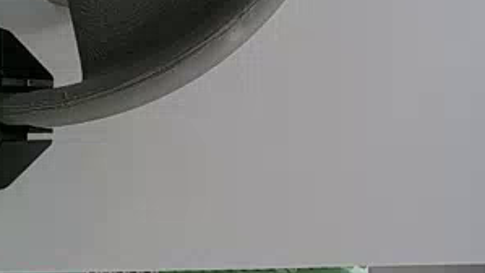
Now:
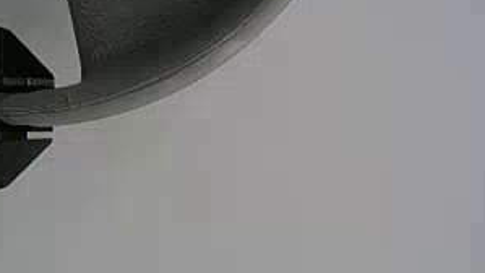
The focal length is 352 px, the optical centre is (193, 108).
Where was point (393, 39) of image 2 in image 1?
[288, 83]
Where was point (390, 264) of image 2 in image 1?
[309, 232]
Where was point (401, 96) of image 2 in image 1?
[299, 118]
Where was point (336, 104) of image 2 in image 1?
[258, 128]
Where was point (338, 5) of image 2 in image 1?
[251, 64]
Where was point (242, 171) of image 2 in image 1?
[202, 179]
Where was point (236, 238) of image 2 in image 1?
[203, 226]
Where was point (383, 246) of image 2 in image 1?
[303, 220]
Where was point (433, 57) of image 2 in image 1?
[315, 91]
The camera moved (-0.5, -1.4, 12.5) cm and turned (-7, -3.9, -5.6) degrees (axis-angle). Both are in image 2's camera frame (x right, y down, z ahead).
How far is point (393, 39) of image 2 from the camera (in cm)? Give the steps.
In image 1: (288, 83)
Lens distortion: small
Without the rotation = (288, 83) rotated by (7, 3.9, 5.6) degrees = (320, 49)
Shift in x = 320 - 393 = -73 px
Pixels from centre = 320 - 193 = 127 px
Depth = (focal length * move right - pixels from centre * move ahead) / shift = (352 * (-0.5) - 127 * 12.5) / (-73) = (-176 - 1587.5) / (-73) = -1763.5 / (-73) = 24.2 cm
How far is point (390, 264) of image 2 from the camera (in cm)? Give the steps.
In image 1: (309, 232)
Lens distortion: small
Without the rotation = (309, 232) rotated by (7, 3.9, 5.6) degrees = (321, 199)
Shift in x = 321 - 390 = -69 px
Pixels from centre = 321 - 193 = 128 px
Depth = (focal length * move right - pixels from centre * move ahead) / shift = (352 * (-0.5) - 128 * 12.5) / (-69) = (-176 - 1600) / (-69) = -1776 / (-69) = 25.7 cm
